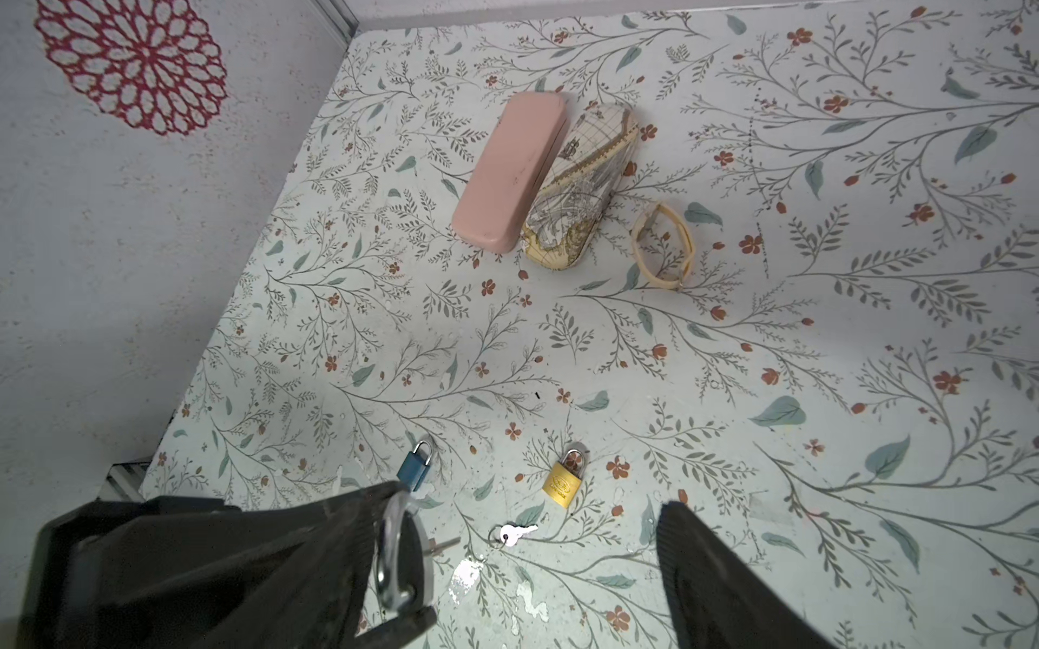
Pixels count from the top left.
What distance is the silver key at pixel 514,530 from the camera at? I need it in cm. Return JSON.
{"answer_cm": 30}
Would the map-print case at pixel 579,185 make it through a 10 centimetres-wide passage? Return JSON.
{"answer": true}
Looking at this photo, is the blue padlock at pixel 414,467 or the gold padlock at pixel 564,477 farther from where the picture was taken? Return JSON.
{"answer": "blue padlock"}
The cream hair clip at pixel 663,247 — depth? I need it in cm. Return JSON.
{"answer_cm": 32}
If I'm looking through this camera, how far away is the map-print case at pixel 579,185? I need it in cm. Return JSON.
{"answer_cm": 33}
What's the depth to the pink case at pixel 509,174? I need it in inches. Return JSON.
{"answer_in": 14}
